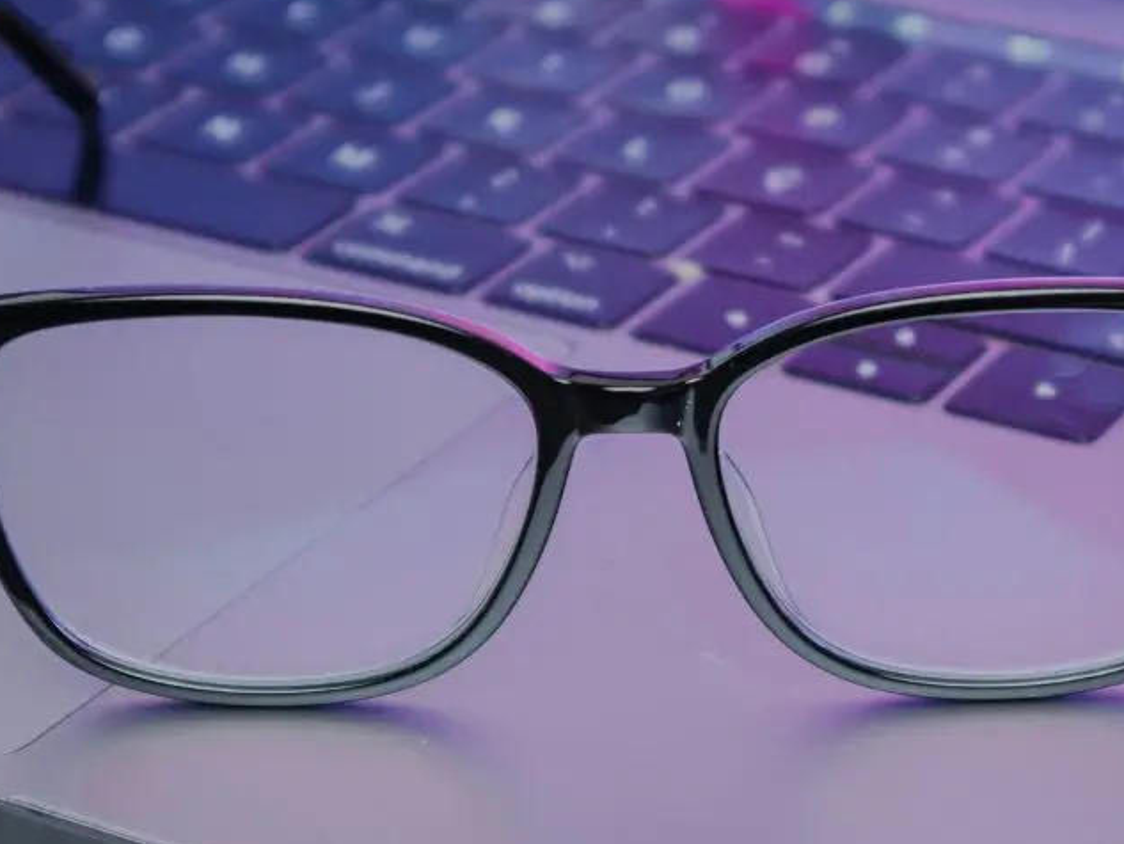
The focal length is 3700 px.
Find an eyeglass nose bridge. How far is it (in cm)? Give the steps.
Position in the image: (633, 402)
Opposite edges: (574, 404), (691, 402)
Apparent span = sqrt((691 - 574)^2 + (404 - 402)^2) = 117 px
True span: about 1.1 cm
Depth = focal length * true span / apparent span = 3700 * 1.1 / 117 = 34.8 cm
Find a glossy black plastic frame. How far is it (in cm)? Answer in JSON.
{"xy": [588, 393], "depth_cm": 34.6}
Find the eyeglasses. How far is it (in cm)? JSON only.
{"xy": [471, 441], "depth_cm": 37.8}
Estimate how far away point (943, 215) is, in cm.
41.2
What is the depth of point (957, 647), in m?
0.346
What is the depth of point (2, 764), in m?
0.336
